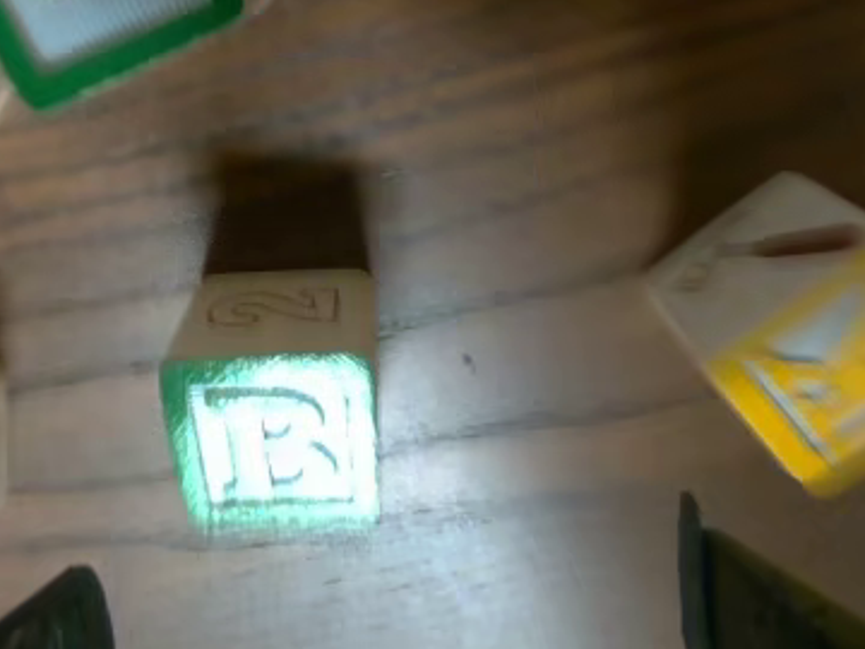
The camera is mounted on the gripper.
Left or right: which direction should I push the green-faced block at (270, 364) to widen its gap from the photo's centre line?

left

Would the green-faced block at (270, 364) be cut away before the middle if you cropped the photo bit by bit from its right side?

no

